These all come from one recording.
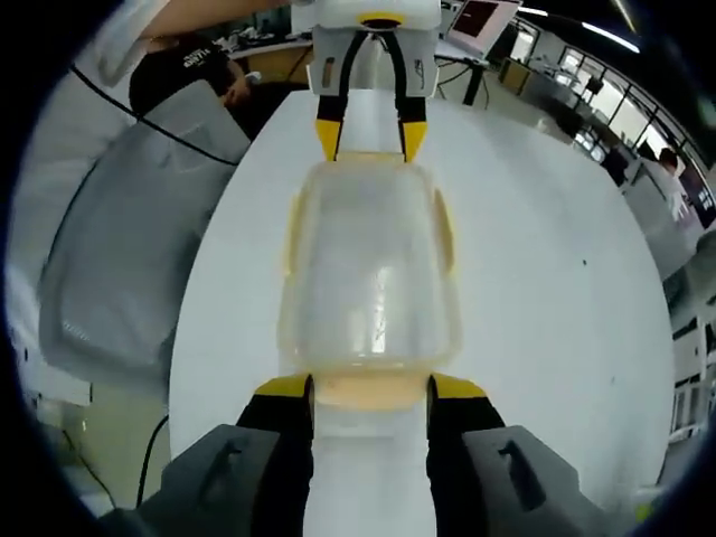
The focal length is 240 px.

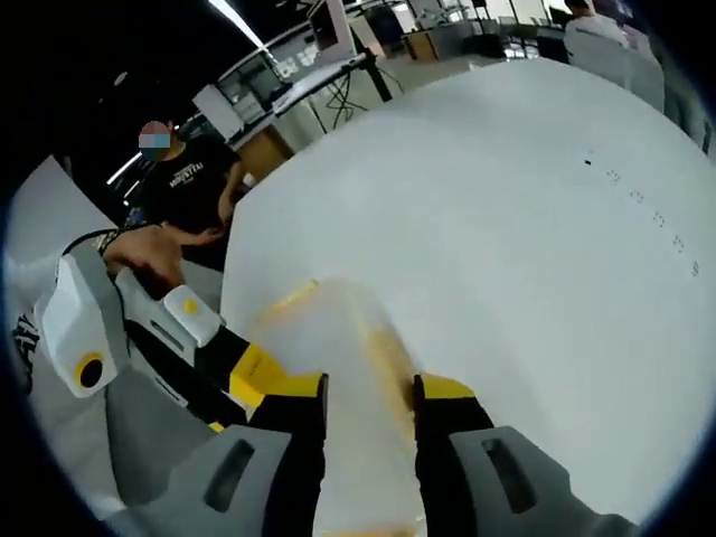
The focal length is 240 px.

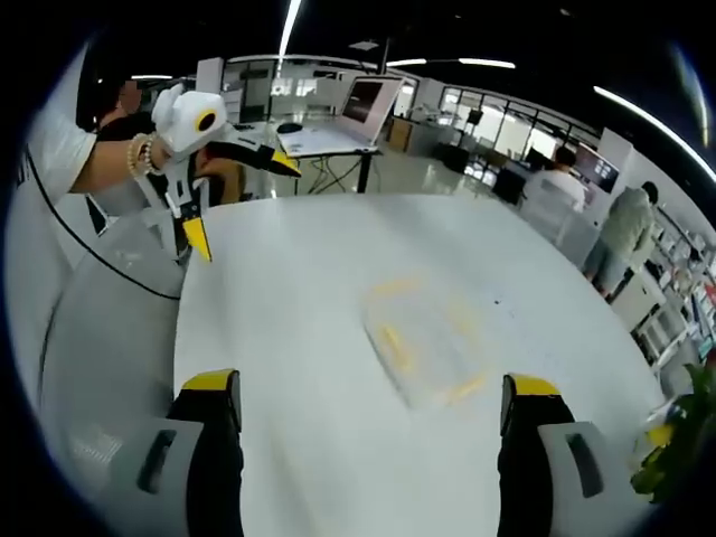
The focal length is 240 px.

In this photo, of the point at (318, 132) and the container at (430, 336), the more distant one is the point at (318, 132).
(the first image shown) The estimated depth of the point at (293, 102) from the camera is 44.0 centimetres.
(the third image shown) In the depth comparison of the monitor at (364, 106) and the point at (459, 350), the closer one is the point at (459, 350).
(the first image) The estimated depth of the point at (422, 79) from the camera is 13.6 centimetres.
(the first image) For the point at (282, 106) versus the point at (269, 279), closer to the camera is the point at (269, 279).
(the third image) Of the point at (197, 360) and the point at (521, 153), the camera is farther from the point at (521, 153).
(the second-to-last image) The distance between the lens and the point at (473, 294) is 18.7 centimetres.
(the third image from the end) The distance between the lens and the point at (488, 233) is 28.5 centimetres.
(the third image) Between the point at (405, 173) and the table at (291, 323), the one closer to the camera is the table at (291, 323).
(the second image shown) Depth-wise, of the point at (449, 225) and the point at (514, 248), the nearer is the point at (514, 248).
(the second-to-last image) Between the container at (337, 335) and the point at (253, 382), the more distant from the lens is the container at (337, 335).
